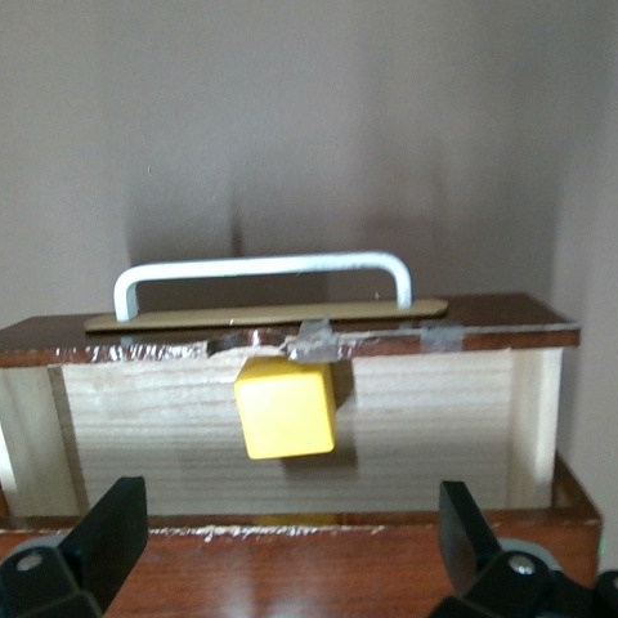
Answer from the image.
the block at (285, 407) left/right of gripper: Left
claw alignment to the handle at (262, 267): Left 25 millimeters; up 71 millimeters
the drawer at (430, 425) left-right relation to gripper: Right
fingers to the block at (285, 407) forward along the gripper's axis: 109 millimeters
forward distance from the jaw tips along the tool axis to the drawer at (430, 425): 161 millimeters
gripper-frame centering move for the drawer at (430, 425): Right 79 millimeters; down 35 millimeters
